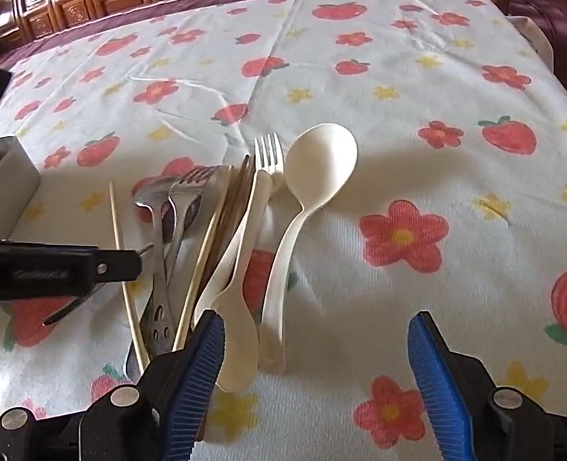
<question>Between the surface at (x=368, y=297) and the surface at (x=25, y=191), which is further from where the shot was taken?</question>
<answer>The surface at (x=25, y=191).</answer>
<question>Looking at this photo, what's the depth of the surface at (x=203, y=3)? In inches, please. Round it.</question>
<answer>40 in.</answer>
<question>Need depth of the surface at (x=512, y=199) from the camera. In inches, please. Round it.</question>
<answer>9 in.</answer>
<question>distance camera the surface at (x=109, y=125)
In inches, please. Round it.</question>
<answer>15 in.</answer>
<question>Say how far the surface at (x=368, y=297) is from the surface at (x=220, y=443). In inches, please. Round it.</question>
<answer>4 in.</answer>
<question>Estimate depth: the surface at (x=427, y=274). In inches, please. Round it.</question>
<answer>8 in.</answer>
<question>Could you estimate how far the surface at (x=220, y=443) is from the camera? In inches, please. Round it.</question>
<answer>7 in.</answer>
